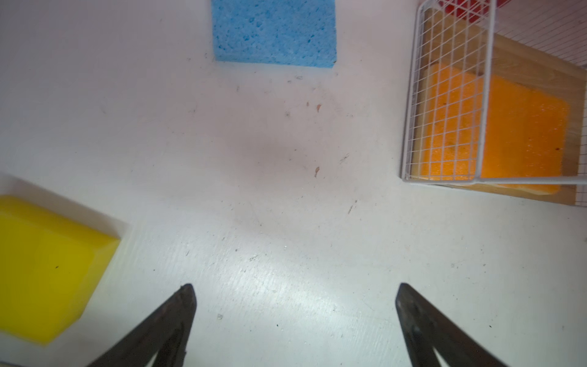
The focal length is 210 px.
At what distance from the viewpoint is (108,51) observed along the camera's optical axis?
176 mm

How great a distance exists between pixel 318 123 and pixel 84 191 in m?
0.219

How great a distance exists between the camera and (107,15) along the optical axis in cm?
17.5

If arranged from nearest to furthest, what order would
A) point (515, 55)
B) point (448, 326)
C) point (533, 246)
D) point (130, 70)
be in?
point (448, 326)
point (130, 70)
point (515, 55)
point (533, 246)

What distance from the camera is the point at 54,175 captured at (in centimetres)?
16.8

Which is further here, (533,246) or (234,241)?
(533,246)

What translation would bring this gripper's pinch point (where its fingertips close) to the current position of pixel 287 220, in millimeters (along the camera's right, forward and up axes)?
(-8, 120, 12)

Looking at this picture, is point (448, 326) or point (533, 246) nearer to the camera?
point (448, 326)

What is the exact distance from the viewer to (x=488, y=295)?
28.2 centimetres

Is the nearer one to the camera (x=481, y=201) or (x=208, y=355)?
(x=208, y=355)

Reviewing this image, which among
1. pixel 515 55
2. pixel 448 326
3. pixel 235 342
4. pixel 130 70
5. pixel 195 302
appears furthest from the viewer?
pixel 515 55

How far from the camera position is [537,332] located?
0.306m

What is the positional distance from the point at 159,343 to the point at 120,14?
239 mm

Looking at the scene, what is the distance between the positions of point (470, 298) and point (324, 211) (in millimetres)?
240

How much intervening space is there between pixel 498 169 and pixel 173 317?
33.1 cm

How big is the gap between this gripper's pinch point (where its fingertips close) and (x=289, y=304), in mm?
142

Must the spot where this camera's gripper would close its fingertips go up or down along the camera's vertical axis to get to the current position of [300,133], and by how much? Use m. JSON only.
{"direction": "up", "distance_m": 0.097}

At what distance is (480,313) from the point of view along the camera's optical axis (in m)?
0.279

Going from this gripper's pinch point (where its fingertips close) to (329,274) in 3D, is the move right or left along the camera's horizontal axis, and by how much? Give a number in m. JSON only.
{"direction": "right", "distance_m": 0.038}

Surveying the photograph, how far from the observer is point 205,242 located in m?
0.196

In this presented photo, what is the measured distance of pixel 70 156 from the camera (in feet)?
0.559

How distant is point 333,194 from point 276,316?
133 millimetres

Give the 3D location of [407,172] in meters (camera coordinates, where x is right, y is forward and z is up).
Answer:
(0.130, 0.239, 0.008)

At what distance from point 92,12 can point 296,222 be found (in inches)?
9.79

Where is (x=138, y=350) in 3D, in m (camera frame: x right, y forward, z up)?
(-0.048, 0.062, -0.048)

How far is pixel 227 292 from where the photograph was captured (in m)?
0.201

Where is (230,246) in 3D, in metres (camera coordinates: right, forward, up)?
(-0.063, 0.201, -0.061)
